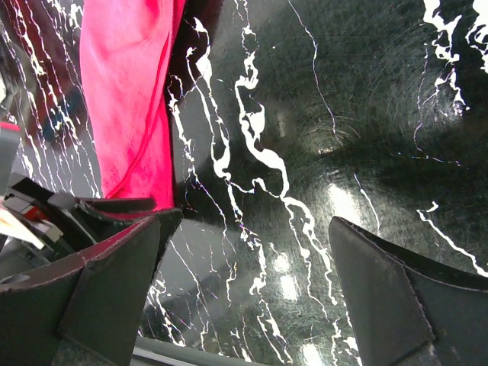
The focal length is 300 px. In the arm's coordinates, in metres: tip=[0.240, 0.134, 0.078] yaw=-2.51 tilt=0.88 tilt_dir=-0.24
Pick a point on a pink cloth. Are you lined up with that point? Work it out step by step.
Pink cloth: at (127, 34)
Going straight down, the gripper lands at: (305, 196)
Error right in the image ≈ -0.142 m
Error up in the image ≈ 0.115 m
Image right, in the arm's axes = (cos(yaw), sin(yaw)) = (cos(-2.51), sin(-2.51)) = (-0.807, -0.590)
Image up, in the arm's axes = (-sin(yaw), cos(yaw)) = (0.590, -0.807)
Move = error right * image right + error up * image up = -0.142 * (-0.807, -0.590) + 0.115 * (0.590, -0.807) = (0.182, -0.009) m
Target = tip + move = (0.240, 0.134) + (0.182, -0.009) = (0.422, 0.125) m
Distance to move = sqrt(0.182^2 + (-0.009)^2) = 0.182 m
Lined up (within 0.02 m)? 0.182 >= 0.02, so no
